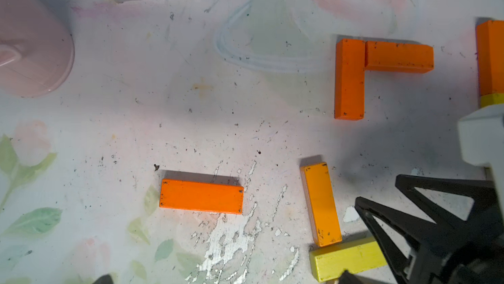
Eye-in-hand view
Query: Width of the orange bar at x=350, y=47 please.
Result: 1.3 inches
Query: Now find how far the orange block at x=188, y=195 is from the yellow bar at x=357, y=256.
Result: 8.0 inches
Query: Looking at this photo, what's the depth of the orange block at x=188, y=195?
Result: 9.6 inches
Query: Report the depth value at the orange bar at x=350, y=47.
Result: 10.6 inches
